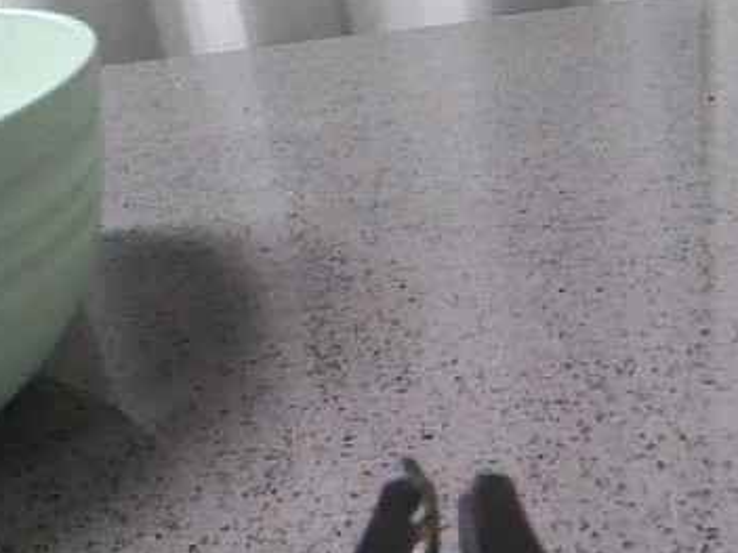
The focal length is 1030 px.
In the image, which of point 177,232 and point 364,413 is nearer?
point 364,413

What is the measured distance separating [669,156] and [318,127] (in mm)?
174

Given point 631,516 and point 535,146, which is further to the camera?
point 535,146

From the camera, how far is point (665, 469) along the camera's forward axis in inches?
9.43

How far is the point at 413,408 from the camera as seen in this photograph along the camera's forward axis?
0.277m

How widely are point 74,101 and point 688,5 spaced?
17.74 inches

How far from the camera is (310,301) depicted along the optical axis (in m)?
0.340

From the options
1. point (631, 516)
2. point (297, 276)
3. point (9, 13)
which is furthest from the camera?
point (297, 276)

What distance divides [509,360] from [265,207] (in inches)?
6.34

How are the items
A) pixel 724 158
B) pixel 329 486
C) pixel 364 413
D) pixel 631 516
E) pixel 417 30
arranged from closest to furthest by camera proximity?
pixel 631 516 → pixel 329 486 → pixel 364 413 → pixel 724 158 → pixel 417 30

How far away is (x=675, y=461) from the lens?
24.1 cm

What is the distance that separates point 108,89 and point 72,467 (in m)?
0.378

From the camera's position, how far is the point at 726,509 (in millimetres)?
224

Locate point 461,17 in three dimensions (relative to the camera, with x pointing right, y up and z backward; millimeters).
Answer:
(59, 165, -653)

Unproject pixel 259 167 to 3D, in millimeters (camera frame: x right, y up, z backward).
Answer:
(-48, 49, -461)

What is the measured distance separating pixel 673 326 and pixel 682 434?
5.1cm

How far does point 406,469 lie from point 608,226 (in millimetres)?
143

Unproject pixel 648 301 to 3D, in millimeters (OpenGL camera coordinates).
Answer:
(85, -8, -309)

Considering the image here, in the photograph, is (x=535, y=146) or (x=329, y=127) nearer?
(x=535, y=146)

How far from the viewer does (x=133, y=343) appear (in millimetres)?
333

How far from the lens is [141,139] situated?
0.522 m

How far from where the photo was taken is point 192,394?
300mm

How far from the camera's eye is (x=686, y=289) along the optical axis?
31.2cm
